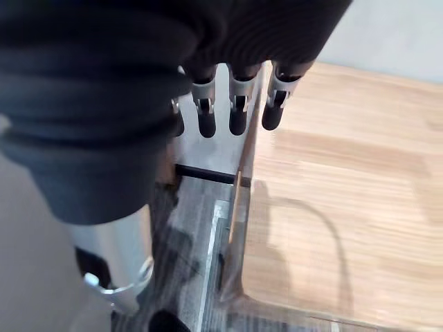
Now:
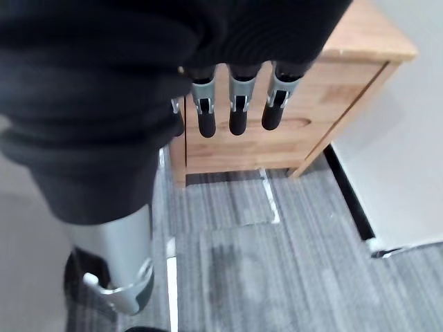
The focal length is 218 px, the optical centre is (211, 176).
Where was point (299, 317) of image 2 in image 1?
out of view
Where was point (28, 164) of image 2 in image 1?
on the gripper
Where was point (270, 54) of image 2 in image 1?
on the gripper
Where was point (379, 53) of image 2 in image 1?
out of view
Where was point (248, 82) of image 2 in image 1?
on the gripper
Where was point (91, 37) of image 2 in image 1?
on the gripper
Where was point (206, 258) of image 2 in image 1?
out of view
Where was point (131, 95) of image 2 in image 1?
on the gripper
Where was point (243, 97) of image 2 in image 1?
on the gripper
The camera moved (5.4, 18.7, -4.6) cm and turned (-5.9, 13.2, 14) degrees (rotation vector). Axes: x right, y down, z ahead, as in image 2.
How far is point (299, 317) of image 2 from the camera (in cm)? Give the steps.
Same point in image 1: out of view, so can't triangulate
Depth ≈ 53.6 cm
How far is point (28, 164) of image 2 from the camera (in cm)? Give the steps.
Same point in image 1: it moves with the camera, so can't triangulate
Depth ≈ 5.6 cm
